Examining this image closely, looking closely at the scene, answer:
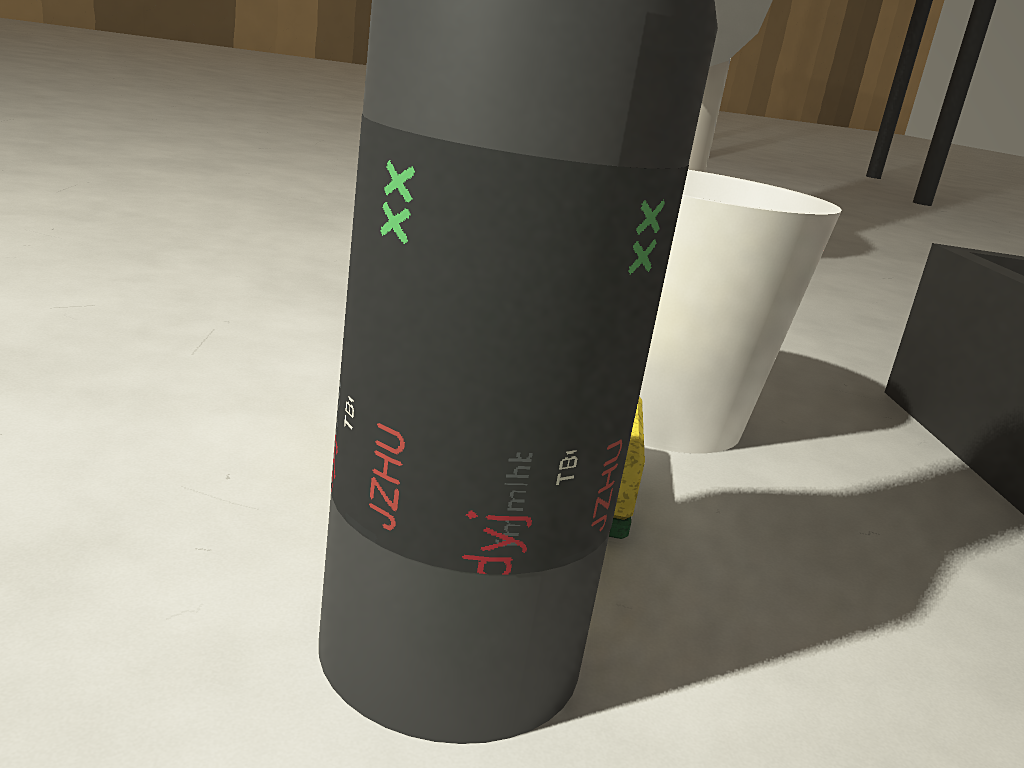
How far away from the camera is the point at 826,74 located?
14.608 feet

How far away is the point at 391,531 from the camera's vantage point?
0.162 metres

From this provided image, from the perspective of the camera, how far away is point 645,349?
0.539ft

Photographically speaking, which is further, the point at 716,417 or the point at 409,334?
the point at 716,417

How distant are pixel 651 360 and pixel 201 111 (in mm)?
960

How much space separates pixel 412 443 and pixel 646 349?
4.7 cm

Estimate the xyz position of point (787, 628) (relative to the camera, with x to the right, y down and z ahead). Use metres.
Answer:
(0.072, 0.064, 0.230)

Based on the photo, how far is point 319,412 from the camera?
1.026 ft

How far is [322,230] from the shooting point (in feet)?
1.909

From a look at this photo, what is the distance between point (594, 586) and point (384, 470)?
5.3cm

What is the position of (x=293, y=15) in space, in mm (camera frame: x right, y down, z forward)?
(-719, -1212, 2891)

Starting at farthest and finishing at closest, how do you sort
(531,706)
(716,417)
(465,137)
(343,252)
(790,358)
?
1. (343,252)
2. (790,358)
3. (716,417)
4. (531,706)
5. (465,137)

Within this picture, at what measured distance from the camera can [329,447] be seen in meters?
0.288

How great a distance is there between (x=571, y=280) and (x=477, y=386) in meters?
0.024

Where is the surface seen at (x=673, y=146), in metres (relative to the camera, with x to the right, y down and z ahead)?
(0.027, -0.039, 0.145)

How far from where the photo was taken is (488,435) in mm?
151

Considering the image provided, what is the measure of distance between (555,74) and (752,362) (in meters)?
0.204

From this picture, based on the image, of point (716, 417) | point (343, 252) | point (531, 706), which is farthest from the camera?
point (343, 252)

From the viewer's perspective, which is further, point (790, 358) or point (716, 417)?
point (790, 358)

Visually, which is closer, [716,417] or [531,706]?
[531,706]

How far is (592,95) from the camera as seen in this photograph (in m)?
0.132

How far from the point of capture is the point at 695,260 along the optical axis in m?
0.292

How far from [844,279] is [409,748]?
61.0 centimetres
